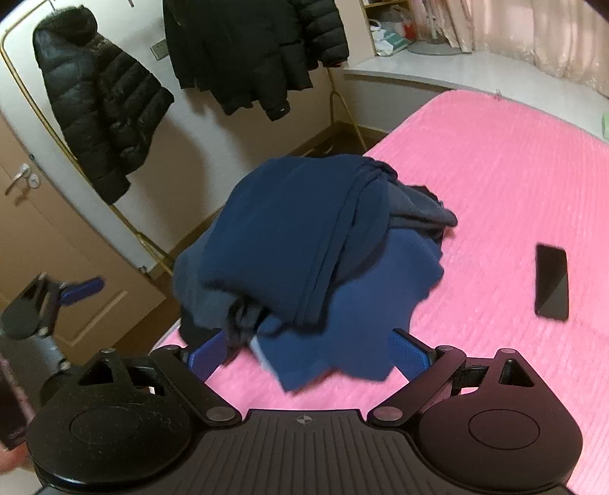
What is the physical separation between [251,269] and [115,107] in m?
0.643

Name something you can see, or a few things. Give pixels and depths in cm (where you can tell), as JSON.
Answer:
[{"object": "door", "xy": [23, 213]}, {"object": "pink bed", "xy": [494, 171], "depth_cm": 54.6}, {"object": "black phone", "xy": [552, 281]}, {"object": "white ledge", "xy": [419, 72], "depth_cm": 100.5}]

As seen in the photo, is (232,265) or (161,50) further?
(161,50)

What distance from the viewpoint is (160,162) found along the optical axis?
117.6 cm

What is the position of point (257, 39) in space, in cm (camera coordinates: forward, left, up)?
(61.7, 14.2, 63.2)

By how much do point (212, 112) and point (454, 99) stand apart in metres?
1.088

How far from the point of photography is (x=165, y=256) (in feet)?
4.148

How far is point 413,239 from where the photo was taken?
1.386 feet

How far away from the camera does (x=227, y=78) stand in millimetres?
717

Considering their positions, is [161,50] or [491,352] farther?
[161,50]

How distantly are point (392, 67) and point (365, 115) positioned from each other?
0.369m

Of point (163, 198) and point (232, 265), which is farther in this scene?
point (163, 198)

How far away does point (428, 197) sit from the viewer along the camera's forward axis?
0.476 meters

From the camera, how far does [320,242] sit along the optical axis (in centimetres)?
34.6

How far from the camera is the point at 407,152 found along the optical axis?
2.203 ft

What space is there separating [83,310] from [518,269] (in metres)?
1.643

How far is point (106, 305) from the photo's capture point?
115.2cm

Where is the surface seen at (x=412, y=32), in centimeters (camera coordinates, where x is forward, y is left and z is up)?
(123.1, -64.0, 139.8)
